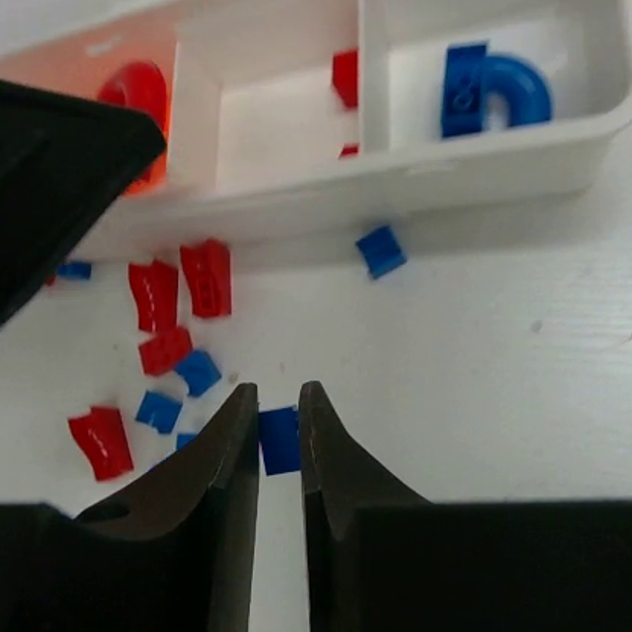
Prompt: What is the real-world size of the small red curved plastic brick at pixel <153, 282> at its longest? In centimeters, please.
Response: 3.3

